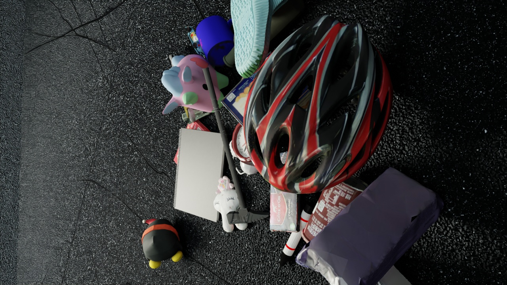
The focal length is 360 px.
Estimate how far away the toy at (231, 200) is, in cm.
80.6
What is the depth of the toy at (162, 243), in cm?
95.0
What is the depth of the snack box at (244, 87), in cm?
70.2
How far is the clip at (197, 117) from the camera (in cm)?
90.3
